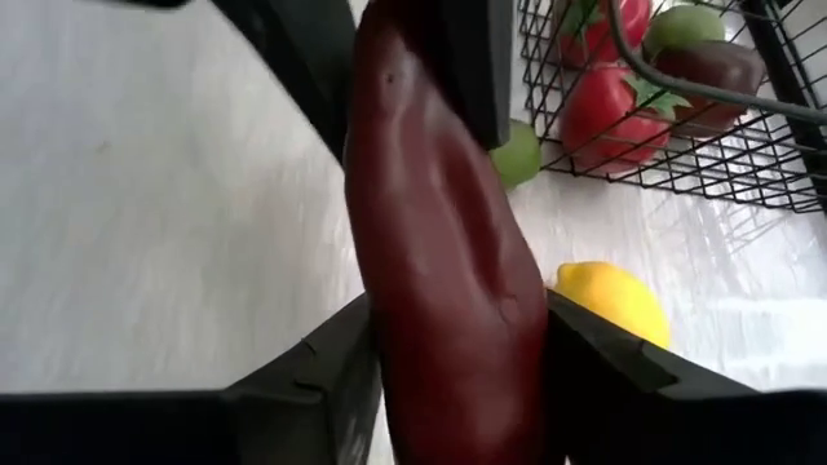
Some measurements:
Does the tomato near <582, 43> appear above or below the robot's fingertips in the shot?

Above

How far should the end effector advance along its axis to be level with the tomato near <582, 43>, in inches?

9.3 in

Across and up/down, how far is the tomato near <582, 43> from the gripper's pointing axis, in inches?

4.2 in to the right, 3.2 in up

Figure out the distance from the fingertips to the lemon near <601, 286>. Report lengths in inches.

5.8 in

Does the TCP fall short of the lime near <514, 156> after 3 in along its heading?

Yes

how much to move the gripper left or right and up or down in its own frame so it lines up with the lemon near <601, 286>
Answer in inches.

3.5 in to the right, 2.0 in down

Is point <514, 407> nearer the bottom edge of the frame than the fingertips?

Yes

